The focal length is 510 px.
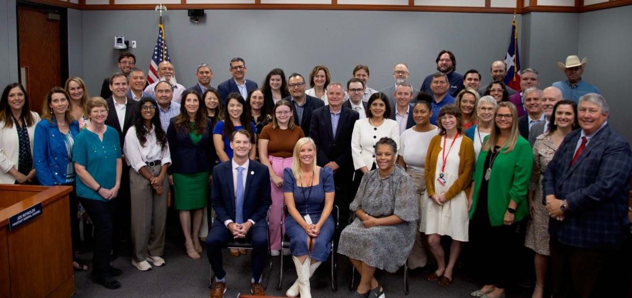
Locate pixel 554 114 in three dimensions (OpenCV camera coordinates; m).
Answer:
(1.74, -0.25, 3.72)

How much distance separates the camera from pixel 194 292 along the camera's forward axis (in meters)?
4.16

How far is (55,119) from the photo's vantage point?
4.26 meters

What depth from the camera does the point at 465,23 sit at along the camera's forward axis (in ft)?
26.6

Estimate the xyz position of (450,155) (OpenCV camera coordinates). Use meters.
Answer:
(1.11, 0.06, 4.20)

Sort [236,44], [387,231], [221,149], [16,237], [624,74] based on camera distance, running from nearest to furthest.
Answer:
[16,237] → [387,231] → [221,149] → [624,74] → [236,44]

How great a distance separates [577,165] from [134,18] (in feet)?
22.9

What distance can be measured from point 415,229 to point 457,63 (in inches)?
186

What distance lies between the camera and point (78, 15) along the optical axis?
802 cm

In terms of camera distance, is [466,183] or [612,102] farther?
[612,102]

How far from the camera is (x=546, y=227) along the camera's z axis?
12.4ft

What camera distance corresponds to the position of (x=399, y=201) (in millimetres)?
4039

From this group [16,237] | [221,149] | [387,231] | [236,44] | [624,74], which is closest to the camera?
[16,237]

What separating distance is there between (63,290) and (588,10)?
7669 mm

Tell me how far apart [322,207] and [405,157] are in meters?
0.89

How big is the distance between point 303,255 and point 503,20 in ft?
19.3

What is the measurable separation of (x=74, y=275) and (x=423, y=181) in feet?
10.3

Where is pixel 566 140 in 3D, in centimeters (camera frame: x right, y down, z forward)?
(168, -5, 344)

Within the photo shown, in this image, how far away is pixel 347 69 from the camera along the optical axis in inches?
324

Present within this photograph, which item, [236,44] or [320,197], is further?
[236,44]

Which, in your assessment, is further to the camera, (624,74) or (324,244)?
(624,74)

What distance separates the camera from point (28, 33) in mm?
6977

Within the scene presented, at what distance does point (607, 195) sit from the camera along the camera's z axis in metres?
3.14
